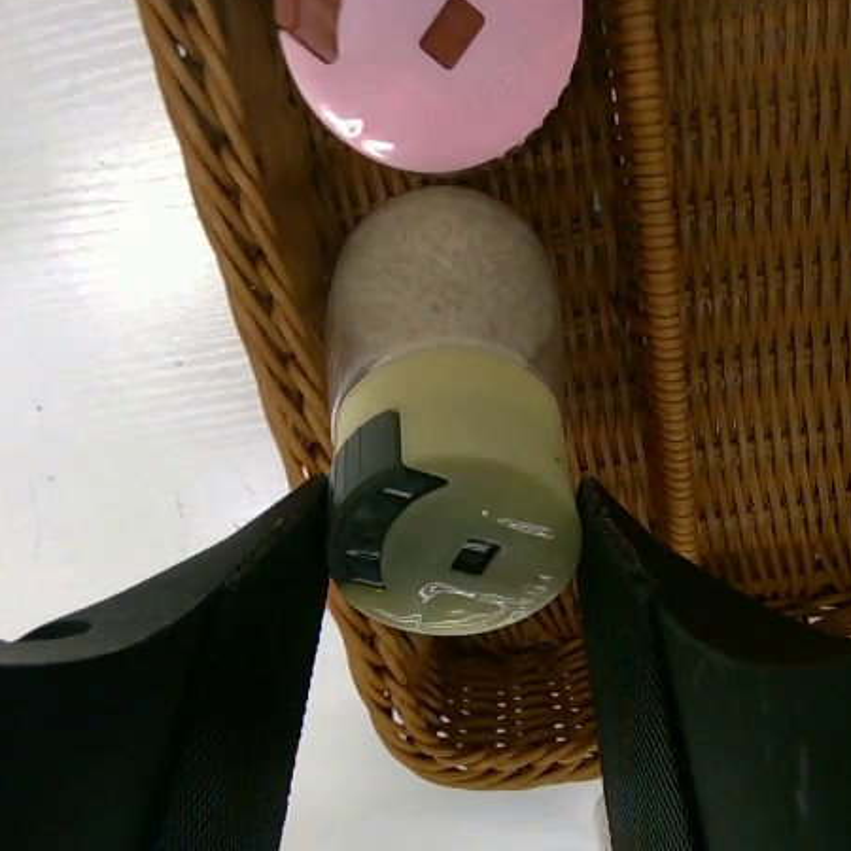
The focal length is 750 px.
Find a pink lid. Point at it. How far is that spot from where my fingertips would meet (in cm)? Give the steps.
Where the fingertips would meet: at (451, 487), depth ≈ 14.9 cm
Pink lid: at (441, 65), depth ≈ 11.3 cm
Ahead = object depth - fingertip depth = 11.3 - 14.9 = -3.6 cm
Right of the fingertips ≈ 0.0 cm
Down from the fingertips ≈ -6.9 cm
Straight-line distance = √(ahead² + right² + down²) = √((-3.6)² + 0.0² + (-6.9)²) = 7.8 cm
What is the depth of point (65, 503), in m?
0.274
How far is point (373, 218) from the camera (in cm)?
19.6
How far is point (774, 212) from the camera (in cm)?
22.5
